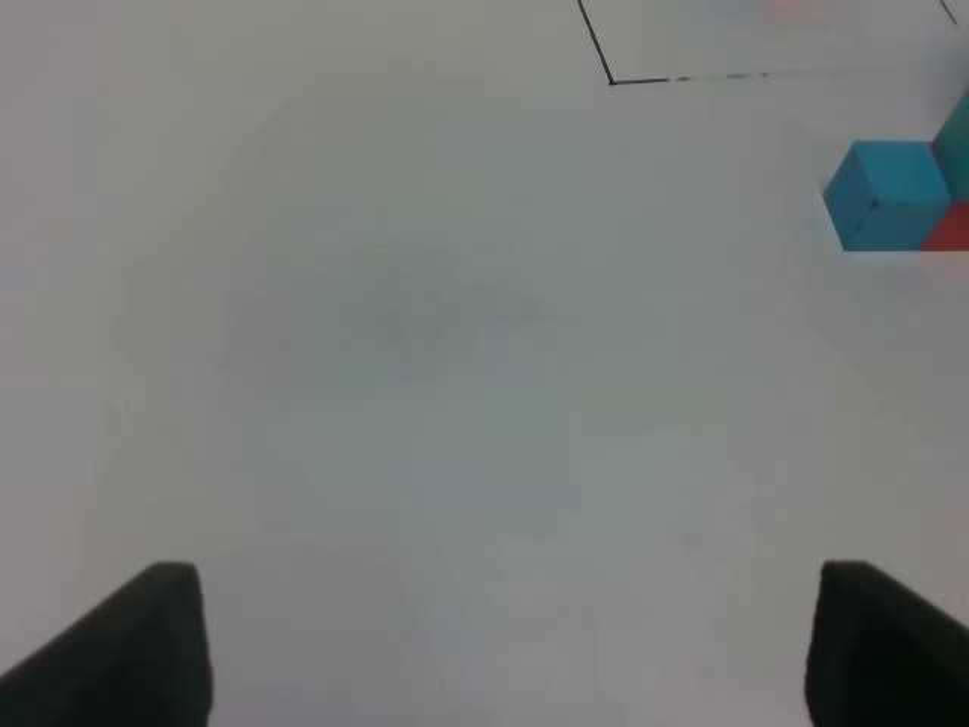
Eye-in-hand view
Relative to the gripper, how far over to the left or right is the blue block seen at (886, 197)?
0.169 meters to the right
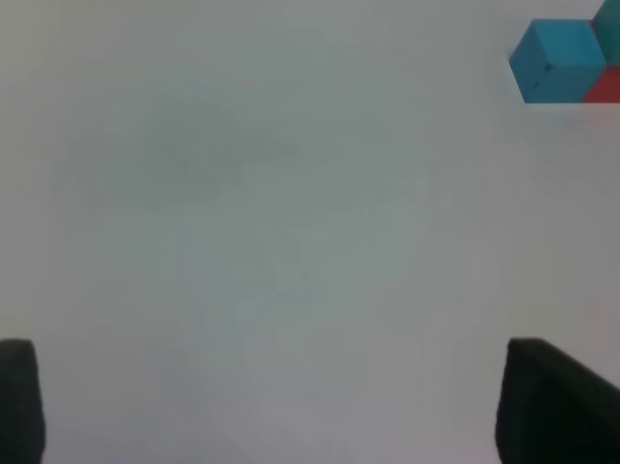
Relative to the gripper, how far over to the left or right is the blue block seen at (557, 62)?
0.168 meters to the right
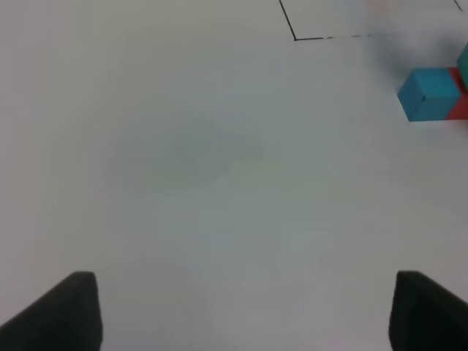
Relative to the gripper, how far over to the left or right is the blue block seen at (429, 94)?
0.170 meters to the right
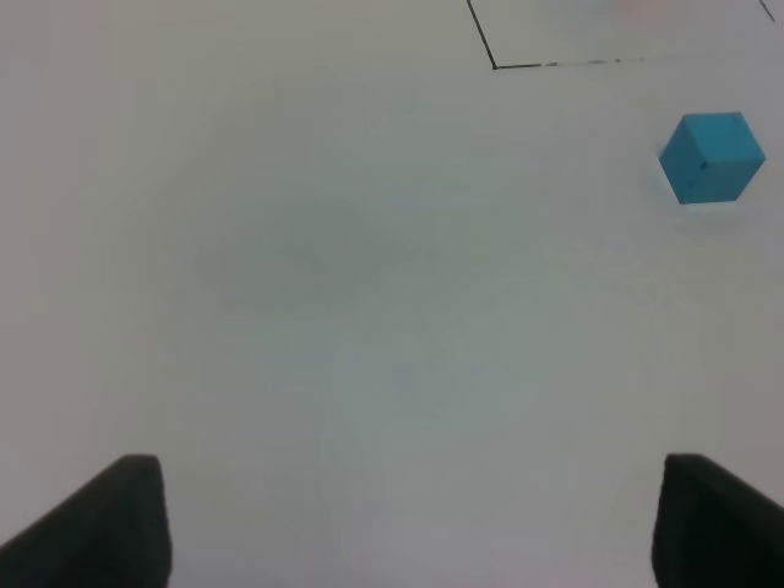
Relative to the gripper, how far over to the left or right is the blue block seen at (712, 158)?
0.166 meters to the right
